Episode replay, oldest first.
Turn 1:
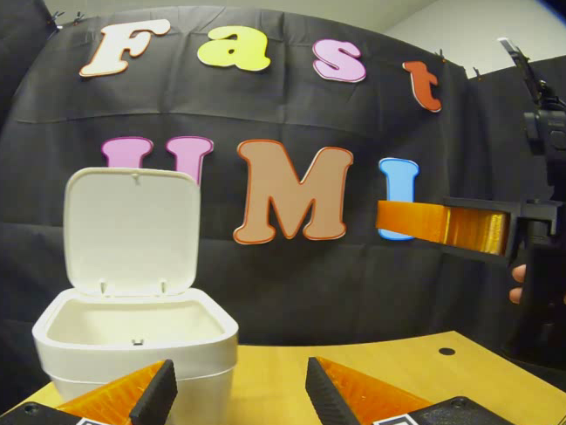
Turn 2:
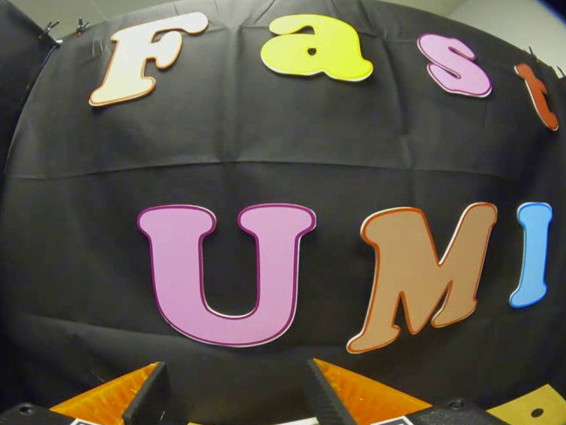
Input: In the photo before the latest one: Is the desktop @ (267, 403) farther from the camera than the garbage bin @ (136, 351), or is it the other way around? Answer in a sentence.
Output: The desktop is the more distant one.
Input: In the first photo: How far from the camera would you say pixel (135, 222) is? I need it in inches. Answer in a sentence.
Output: That's 13.2 inches.
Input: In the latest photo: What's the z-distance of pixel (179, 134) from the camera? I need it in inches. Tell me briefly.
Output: Somewhere near 18.5 inches.
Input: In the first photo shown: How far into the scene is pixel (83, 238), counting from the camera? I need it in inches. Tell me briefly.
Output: About 11.6 inches from the camera.
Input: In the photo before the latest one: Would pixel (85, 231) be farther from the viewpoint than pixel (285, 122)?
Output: No
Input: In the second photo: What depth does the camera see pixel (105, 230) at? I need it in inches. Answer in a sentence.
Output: I'd estimate 17.9 inches.
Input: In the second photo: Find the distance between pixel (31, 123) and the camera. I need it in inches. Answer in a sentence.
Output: The depth is 17.8 inches.
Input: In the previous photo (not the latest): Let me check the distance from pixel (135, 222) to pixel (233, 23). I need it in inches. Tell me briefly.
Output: Best guess: 34.7 inches.
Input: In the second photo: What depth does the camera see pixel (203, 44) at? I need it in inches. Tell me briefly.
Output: 19.3 inches, roughly.
